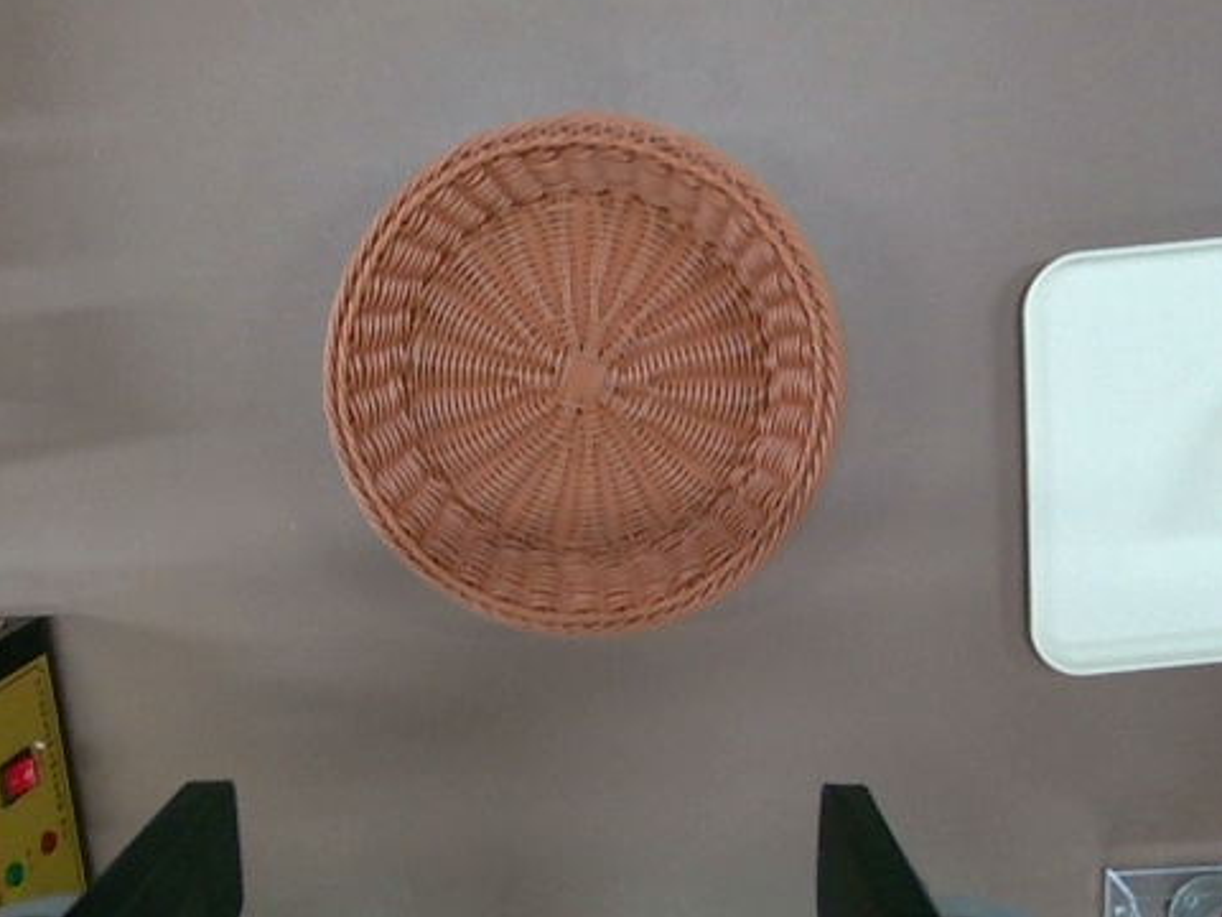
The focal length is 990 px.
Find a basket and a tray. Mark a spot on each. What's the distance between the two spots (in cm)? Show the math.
Basket: pixel (584, 342), depth ~ 59.8 cm
Tray: pixel (1167, 564), depth ~ 62.5 cm
Offset in the image plane ~ 39.5 cm
Depth offset = 62.5 - 59.8 = 2.7 cm
Straight-line distance = sqrt(offset in the image plane**2 + depth offset**2) = sqrt(39.5**2 + 2.7**2) = 39.6 cm
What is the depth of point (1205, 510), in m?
0.618
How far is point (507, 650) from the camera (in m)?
0.647
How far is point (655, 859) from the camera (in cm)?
67.2
